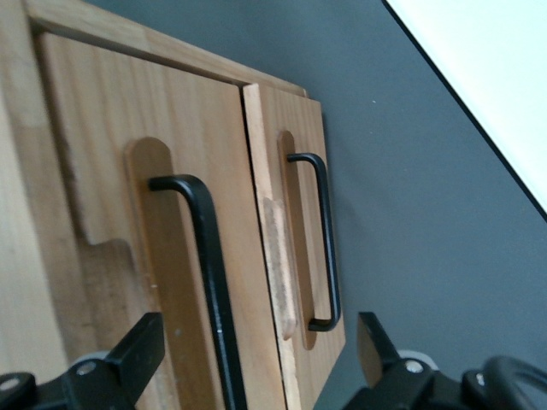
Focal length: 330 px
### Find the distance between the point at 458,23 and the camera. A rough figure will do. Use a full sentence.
The distance between the lens and the point at 458,23 is 0.33 m.

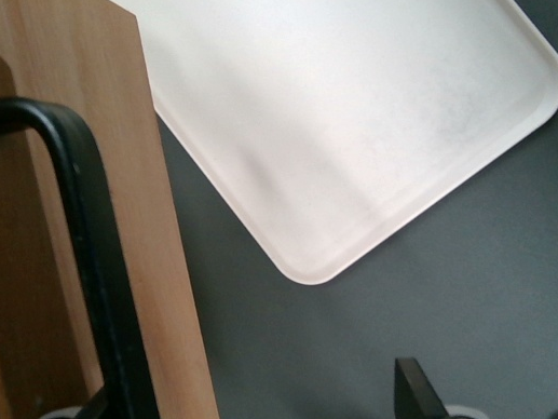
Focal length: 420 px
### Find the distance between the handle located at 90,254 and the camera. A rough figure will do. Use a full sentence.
The distance between the lens and the handle located at 90,254 is 0.11 m.

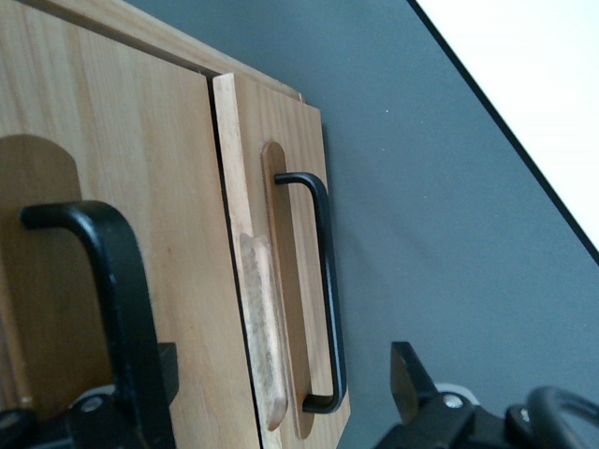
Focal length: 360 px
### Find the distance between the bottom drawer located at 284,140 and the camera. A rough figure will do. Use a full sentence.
The distance between the lens and the bottom drawer located at 284,140 is 0.26 m.

